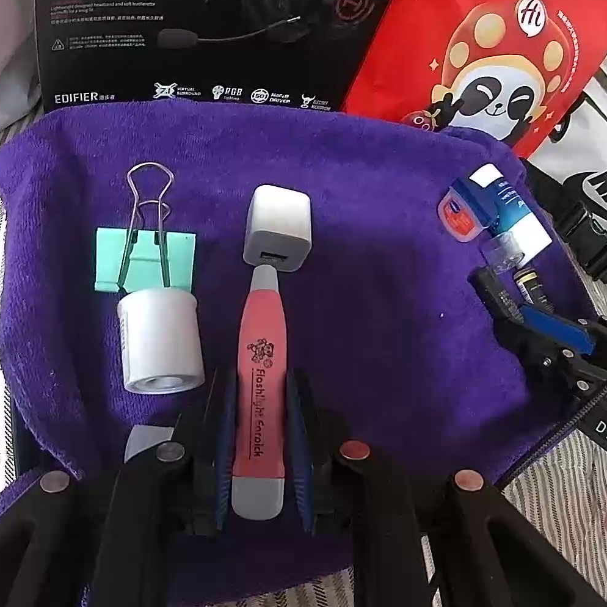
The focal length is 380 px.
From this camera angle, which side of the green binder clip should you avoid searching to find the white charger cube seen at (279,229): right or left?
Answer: left
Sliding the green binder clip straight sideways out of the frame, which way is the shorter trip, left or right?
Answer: left
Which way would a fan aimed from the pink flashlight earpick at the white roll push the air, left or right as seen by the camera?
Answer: left
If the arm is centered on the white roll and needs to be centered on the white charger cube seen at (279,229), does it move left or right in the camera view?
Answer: right
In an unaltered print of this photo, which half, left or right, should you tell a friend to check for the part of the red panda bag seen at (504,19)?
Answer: right
